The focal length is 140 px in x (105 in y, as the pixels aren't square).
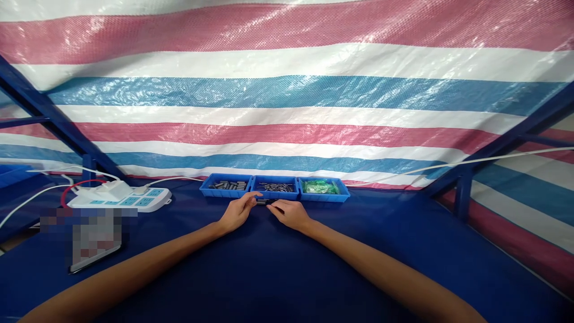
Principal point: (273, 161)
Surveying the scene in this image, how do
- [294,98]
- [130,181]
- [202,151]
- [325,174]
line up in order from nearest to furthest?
[294,98]
[202,151]
[325,174]
[130,181]

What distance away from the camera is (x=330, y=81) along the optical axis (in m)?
0.28

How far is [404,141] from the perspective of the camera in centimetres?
38.8

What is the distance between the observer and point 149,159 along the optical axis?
0.48 metres

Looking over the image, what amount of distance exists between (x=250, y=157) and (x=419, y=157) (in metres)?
0.53

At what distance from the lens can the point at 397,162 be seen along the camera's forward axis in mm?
457

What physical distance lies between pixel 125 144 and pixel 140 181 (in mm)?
228

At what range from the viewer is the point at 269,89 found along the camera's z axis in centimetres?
29.4

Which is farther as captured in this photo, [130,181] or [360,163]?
[130,181]

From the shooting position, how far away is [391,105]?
32.6 centimetres

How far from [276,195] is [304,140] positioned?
0.755 ft

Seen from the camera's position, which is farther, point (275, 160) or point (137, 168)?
point (137, 168)

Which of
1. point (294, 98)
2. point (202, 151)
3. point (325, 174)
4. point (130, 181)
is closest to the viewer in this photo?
point (294, 98)

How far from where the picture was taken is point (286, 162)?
44.5 cm

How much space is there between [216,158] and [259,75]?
31.3cm

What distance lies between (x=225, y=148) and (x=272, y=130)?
157mm

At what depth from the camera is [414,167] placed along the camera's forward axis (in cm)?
45.8

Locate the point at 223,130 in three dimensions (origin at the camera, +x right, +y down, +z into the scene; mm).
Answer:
(-128, -104, 358)

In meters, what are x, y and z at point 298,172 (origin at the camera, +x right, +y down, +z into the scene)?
(0.085, 0.052, 0.477)

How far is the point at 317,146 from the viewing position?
0.41 m

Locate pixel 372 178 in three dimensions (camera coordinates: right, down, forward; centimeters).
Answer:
(35.3, 8.2, 49.7)

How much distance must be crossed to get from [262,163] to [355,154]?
28.6 cm

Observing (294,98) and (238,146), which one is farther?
(238,146)
